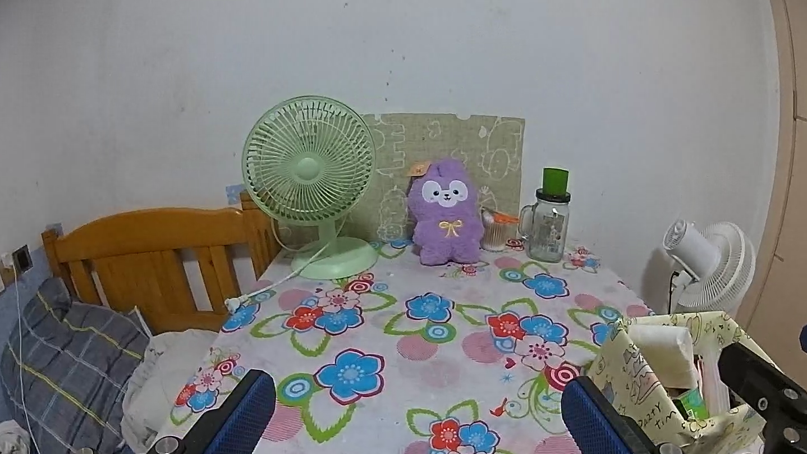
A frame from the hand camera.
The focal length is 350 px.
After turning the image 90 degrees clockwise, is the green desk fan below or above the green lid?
above
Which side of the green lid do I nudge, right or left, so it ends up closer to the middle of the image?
right
